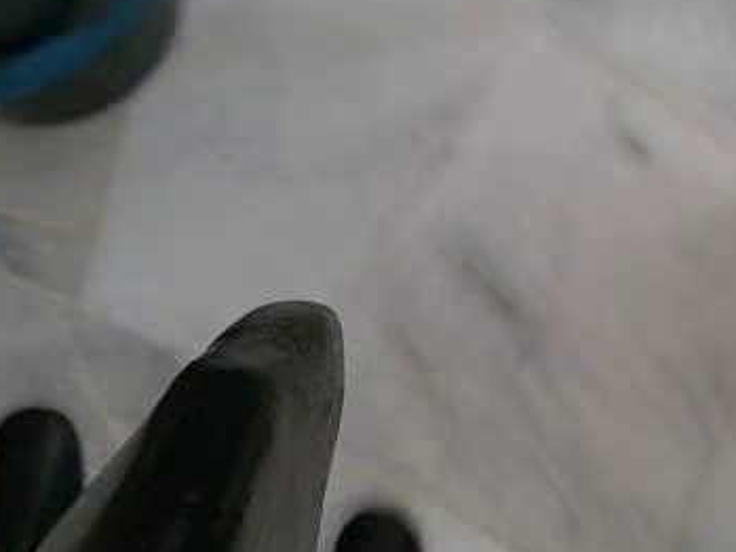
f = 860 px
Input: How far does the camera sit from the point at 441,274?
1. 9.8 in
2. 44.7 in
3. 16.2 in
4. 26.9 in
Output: 4.
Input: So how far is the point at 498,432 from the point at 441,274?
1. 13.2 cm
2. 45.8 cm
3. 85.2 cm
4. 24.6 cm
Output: 1.
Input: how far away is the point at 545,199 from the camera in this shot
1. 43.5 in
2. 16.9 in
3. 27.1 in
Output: 3.
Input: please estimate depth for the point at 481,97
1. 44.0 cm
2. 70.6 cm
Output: 2.
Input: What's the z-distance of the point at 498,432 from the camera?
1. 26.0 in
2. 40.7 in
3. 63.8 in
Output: 1.
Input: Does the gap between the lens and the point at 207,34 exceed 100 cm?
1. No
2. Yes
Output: 1.
